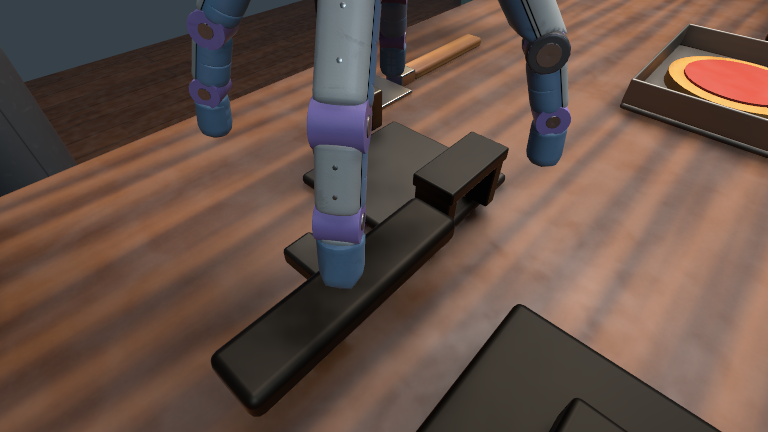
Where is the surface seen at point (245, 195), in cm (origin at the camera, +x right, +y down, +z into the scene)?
(-13.4, -2.0, 38.7)

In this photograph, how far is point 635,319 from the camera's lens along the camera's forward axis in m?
0.295

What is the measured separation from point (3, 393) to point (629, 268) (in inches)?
17.79

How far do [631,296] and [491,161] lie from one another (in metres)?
0.150

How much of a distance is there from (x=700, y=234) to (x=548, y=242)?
13.9 centimetres

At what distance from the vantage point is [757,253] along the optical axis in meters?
0.342

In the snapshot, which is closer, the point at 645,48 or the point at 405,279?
the point at 405,279

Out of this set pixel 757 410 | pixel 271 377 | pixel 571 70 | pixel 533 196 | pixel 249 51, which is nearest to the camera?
pixel 271 377

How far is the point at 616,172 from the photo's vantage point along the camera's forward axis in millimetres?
419

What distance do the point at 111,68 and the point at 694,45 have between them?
2757 millimetres

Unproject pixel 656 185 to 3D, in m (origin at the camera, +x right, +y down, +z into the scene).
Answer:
(0.275, -0.031, 0.405)

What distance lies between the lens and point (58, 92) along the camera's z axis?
213.4cm

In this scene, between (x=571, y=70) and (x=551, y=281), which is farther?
(x=571, y=70)

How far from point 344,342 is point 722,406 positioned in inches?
9.57

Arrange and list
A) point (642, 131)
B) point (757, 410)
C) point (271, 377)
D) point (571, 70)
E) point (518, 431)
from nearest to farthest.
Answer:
1. point (271, 377)
2. point (518, 431)
3. point (757, 410)
4. point (642, 131)
5. point (571, 70)

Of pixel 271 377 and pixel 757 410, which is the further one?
pixel 757 410

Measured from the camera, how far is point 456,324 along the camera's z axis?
290 millimetres

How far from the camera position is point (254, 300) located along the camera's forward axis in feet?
0.994

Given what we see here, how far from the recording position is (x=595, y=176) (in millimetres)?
414

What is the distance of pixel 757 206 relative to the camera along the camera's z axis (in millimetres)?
384

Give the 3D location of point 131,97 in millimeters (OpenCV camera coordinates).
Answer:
(-1323, -621, 2104)

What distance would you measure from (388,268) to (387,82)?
369 millimetres

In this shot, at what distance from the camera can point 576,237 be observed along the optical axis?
0.353 metres
